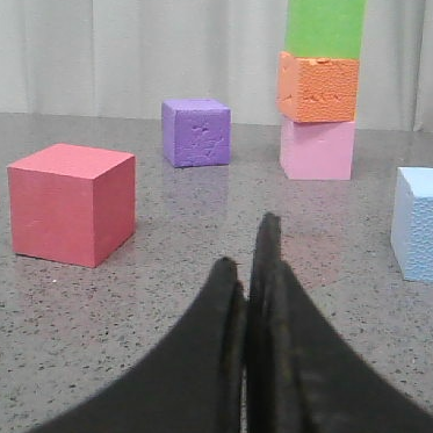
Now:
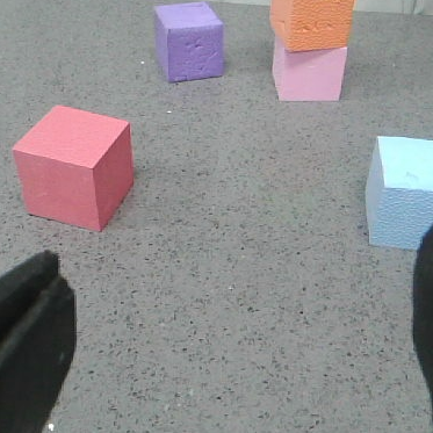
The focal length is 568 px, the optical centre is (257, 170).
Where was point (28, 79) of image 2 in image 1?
hidden
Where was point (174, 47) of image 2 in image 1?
[181, 129]
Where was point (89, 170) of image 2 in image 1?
[90, 181]
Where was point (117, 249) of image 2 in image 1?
[113, 281]
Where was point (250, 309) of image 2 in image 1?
hidden
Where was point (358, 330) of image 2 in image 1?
[405, 350]
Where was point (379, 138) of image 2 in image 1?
[400, 170]
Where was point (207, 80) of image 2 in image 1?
[214, 167]
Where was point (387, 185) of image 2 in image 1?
[417, 196]
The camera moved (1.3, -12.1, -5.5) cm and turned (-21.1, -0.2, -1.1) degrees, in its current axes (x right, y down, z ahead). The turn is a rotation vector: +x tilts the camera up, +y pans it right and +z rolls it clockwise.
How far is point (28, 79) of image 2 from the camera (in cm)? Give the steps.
Match in image 1: hidden, so can't triangulate
Depth ≈ 58.1 cm
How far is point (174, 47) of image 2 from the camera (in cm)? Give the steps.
Match in image 1: (181, 129)
Lens distortion: small
Without the rotation = (181, 129) rotated by (21.1, 0.2, 1.1) degrees = (178, -99)
Parallax in y = -99 - 47 = -146 px
Pixels from centre = -99 - 170 = -269 px
Depth = (focal length × move down - pixels from centre × move ahead) / parallax = (568 × (-12.1) - (-269) × (-5.5)) / (-146) = (-6872.8 - 1479.5) / (-146) = -8352.3 / (-146) = 57.2 cm
